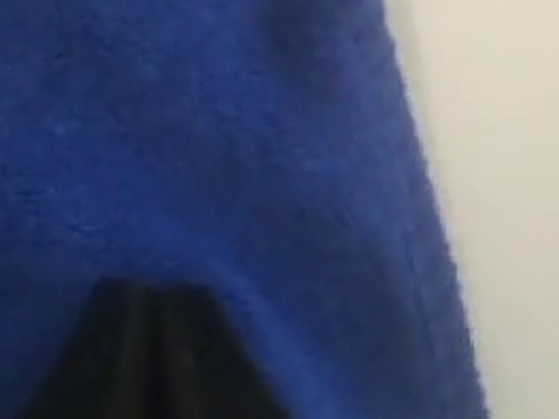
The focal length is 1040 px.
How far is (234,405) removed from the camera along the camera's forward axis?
0.09 meters

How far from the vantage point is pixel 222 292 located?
4.88 inches

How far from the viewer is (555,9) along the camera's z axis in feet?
0.43

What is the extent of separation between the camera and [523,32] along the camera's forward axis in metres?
0.13

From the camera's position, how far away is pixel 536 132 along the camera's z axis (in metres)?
0.13

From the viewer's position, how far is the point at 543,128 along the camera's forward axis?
13.3cm
